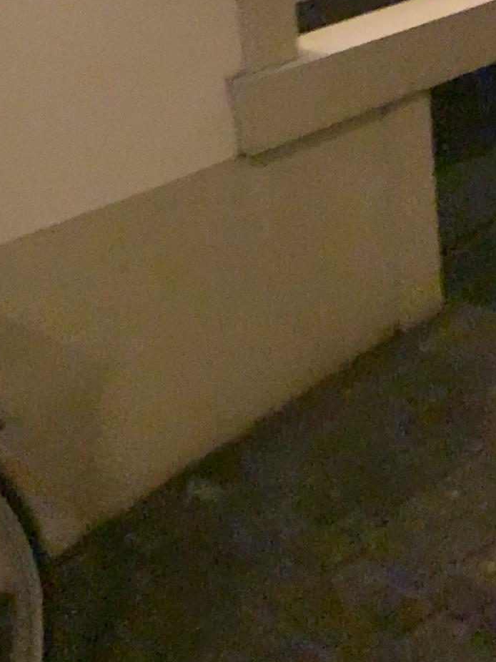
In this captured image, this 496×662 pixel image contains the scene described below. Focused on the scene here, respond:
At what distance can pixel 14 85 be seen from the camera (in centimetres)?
182

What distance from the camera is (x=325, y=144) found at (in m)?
2.39

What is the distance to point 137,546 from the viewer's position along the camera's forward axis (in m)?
2.12

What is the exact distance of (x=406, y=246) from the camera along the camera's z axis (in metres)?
2.66

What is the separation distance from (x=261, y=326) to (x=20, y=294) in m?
0.62

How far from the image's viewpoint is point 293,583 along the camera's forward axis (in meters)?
1.99

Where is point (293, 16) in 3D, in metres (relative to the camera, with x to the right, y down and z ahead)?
(0.10, -0.71, 2.54)

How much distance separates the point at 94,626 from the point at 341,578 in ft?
1.39

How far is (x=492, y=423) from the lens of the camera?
2.34 meters

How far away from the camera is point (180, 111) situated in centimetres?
209

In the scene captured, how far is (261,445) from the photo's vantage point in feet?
7.77

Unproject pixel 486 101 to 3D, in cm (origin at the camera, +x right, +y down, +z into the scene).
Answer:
(64, -62, 310)

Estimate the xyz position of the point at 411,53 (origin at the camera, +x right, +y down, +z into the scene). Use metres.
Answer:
(0.35, -0.60, 2.47)

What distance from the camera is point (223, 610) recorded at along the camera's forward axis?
1949 millimetres
